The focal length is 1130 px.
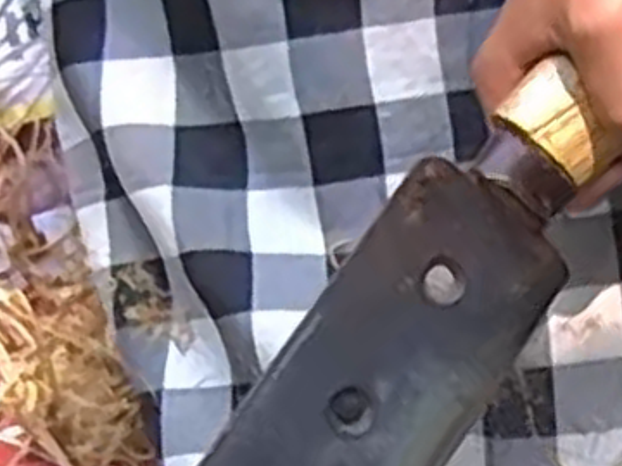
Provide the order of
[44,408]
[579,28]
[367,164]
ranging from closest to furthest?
[579,28], [367,164], [44,408]

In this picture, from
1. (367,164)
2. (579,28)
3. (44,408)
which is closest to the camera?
(579,28)

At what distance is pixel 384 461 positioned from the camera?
367 millimetres

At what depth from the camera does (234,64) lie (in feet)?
1.539

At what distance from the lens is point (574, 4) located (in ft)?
1.180

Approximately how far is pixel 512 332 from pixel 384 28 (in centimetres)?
14.6

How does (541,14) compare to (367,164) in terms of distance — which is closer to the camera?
(541,14)

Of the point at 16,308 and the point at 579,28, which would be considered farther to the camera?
the point at 16,308

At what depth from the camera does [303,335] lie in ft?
1.195

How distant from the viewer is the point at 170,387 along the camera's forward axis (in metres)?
0.480

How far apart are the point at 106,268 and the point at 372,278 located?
0.183 meters

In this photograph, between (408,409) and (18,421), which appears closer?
(408,409)

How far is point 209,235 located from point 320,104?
0.228 feet

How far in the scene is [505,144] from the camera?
37.6 centimetres

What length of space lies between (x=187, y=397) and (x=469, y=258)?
15.5 cm

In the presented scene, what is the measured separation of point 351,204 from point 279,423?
0.441 feet

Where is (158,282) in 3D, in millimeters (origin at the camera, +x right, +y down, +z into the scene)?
(-64, 22, 497)

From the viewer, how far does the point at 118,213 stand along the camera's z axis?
1.695 ft

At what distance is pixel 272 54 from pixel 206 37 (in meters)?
0.029

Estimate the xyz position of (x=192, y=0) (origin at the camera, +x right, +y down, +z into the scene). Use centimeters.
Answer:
(-4.5, -9.1, 46.9)

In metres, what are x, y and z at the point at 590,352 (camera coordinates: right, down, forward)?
(0.108, 0.046, 0.429)

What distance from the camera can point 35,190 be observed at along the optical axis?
64.4 cm

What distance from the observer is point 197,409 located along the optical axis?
47.2cm
